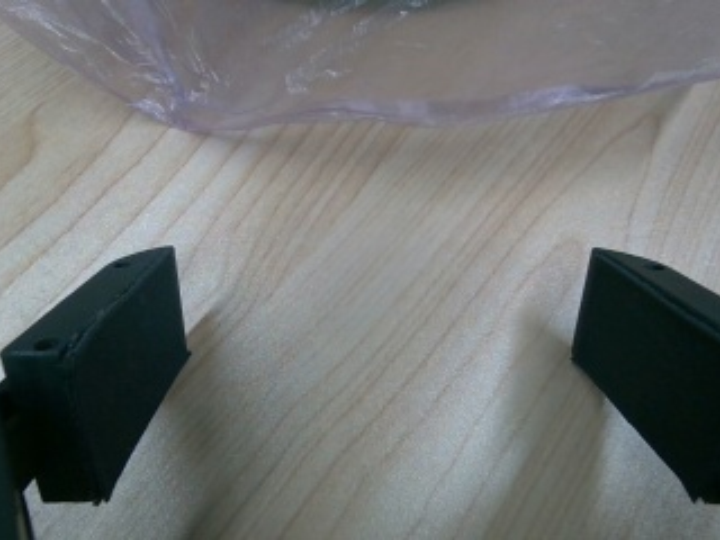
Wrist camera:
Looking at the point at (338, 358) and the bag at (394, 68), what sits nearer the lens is the point at (338, 358).
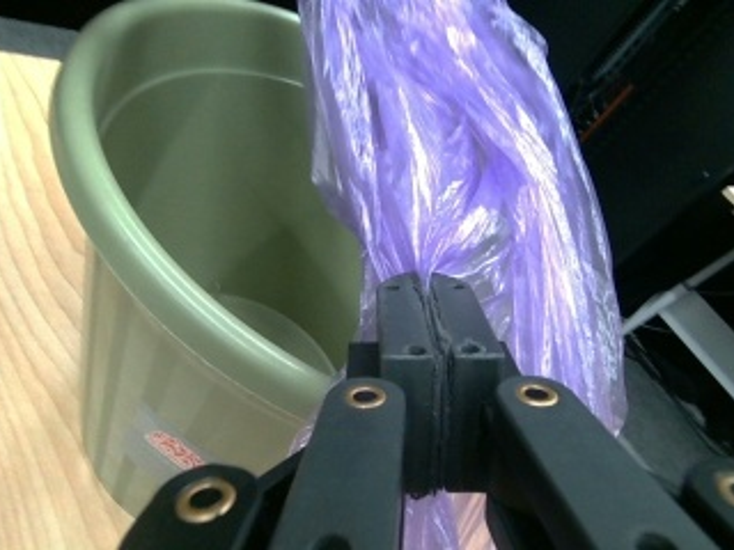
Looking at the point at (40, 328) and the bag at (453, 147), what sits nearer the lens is the bag at (453, 147).
